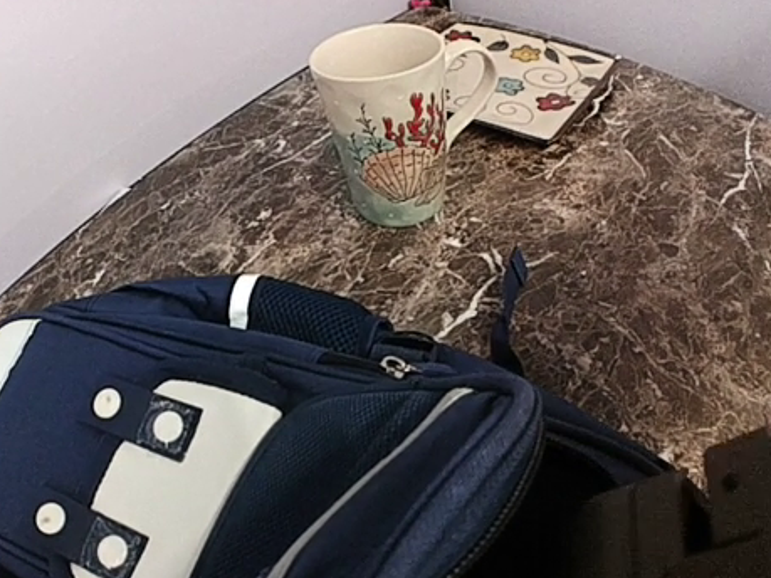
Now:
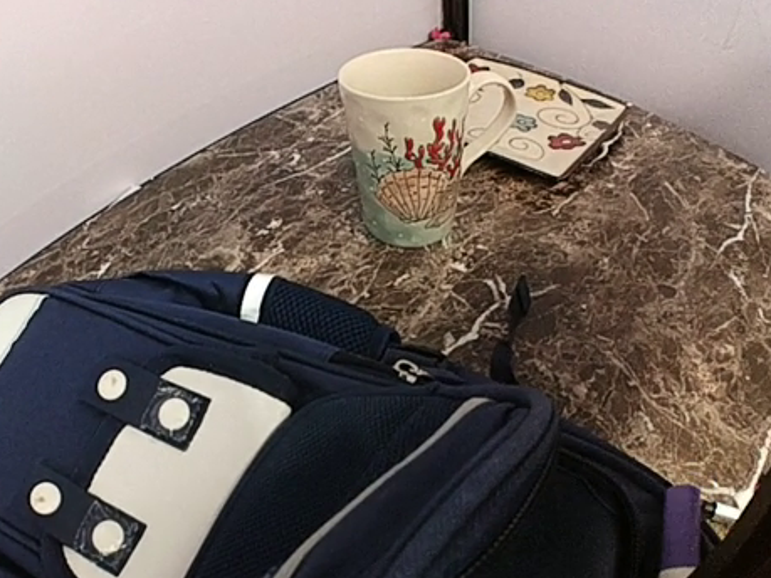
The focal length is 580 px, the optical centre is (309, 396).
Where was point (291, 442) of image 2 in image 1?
[280, 446]
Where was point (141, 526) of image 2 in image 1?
[144, 539]
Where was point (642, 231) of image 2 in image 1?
[639, 188]
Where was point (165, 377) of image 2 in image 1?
[157, 391]
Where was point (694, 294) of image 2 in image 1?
[697, 251]
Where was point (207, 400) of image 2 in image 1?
[199, 411]
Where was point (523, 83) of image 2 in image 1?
[507, 45]
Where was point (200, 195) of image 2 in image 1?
[189, 192]
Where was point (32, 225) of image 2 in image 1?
[26, 239]
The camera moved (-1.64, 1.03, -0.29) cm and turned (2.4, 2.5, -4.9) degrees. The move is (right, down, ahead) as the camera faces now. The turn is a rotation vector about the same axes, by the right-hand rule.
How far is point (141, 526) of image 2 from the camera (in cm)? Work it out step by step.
In image 1: (144, 539)
Lens distortion: too large to triangulate
Estimated depth: about 22.9 cm
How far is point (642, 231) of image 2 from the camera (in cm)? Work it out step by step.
In image 1: (639, 188)
Lens distortion: too large to triangulate
Estimated depth: about 42.8 cm
